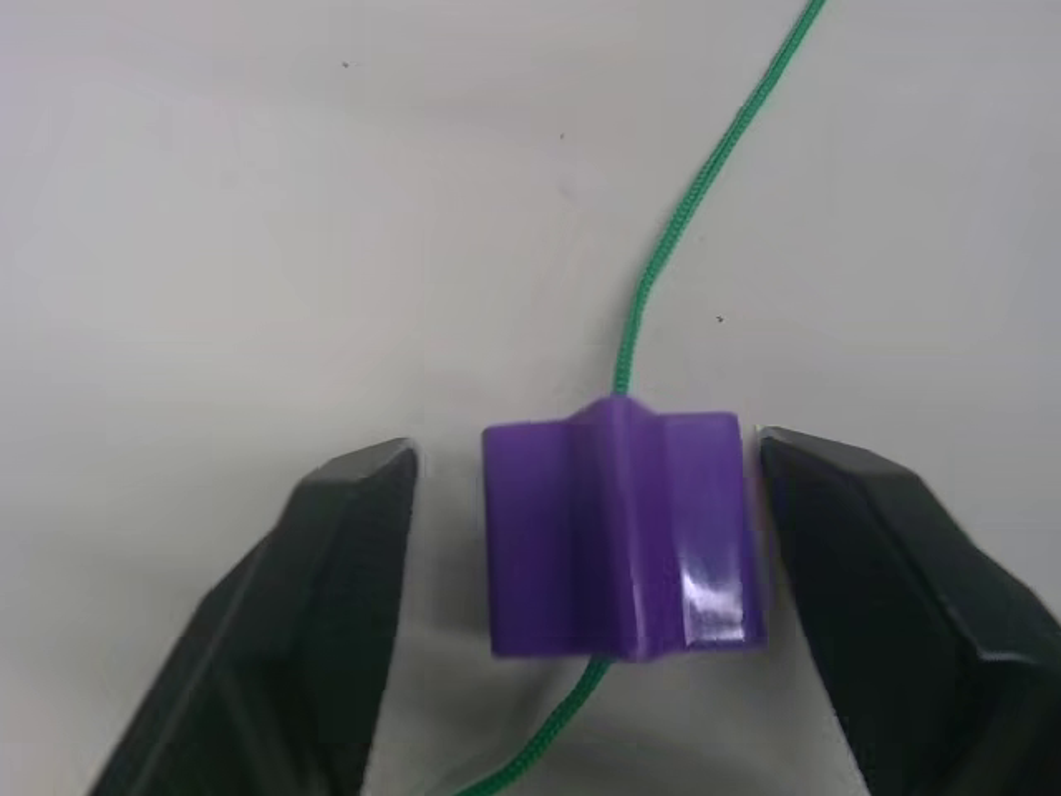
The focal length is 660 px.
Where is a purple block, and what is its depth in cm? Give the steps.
Position in the image: (620, 543)
Endpoints: (602, 399), (631, 658)
Apparent span = √((631 - 602)² + (658 - 399)²) = 261 px
True span ≈ 2.8 cm
Depth = focal length · true span / apparent span = 660 · 2.8 / 261 = 7.1 cm
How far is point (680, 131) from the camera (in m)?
0.116
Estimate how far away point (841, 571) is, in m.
0.075
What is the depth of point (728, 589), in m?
0.074
